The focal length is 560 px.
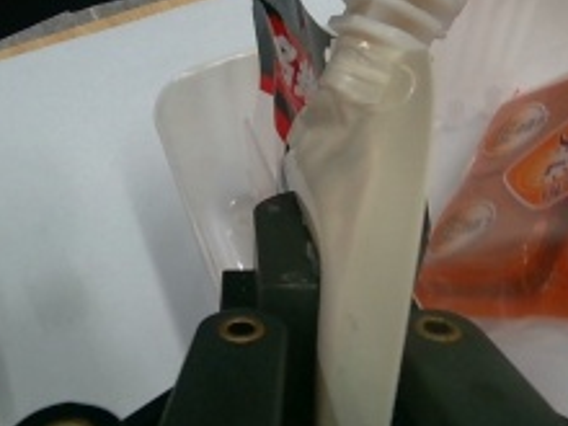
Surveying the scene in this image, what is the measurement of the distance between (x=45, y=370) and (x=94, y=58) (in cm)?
22.1

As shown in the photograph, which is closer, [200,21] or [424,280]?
[424,280]

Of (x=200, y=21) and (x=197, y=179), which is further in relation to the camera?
(x=200, y=21)

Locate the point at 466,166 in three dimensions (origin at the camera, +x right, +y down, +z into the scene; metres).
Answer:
(0.102, -0.026, 0.321)

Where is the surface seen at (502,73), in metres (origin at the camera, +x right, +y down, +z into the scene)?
(0.125, -0.080, 0.327)

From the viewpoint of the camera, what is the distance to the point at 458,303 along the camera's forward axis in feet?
0.80

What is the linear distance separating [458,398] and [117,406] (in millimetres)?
225

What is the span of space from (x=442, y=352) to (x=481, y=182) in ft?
0.71

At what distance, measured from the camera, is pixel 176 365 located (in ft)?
0.87

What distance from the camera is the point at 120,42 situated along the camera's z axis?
39.3cm

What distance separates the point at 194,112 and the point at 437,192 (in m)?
0.14

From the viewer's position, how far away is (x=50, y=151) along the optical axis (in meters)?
0.34

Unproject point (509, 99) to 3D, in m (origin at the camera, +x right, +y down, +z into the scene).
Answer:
(0.132, -0.067, 0.335)

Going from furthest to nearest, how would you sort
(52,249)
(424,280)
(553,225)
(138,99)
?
(138,99)
(52,249)
(424,280)
(553,225)

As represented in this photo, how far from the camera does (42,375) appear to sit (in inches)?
10.40

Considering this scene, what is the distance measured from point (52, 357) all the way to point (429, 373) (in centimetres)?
24.4

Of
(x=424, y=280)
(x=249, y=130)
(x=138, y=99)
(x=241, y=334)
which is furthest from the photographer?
(x=138, y=99)

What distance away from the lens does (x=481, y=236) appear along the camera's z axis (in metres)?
0.24

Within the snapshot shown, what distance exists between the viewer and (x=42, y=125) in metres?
0.35

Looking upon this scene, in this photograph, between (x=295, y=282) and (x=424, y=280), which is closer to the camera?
(x=295, y=282)

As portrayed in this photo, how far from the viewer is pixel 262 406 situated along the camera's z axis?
61mm

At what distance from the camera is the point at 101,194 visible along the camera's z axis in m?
0.32

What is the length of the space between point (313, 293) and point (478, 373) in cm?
2.5
